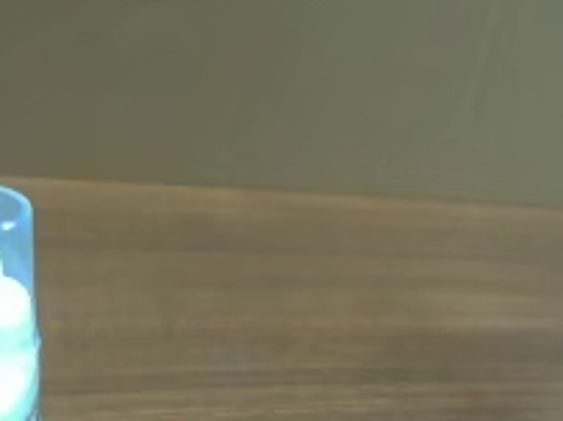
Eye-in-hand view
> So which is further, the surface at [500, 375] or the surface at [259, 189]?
surface at [259, 189]
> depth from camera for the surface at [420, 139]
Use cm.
63.6
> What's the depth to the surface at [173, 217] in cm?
58.0
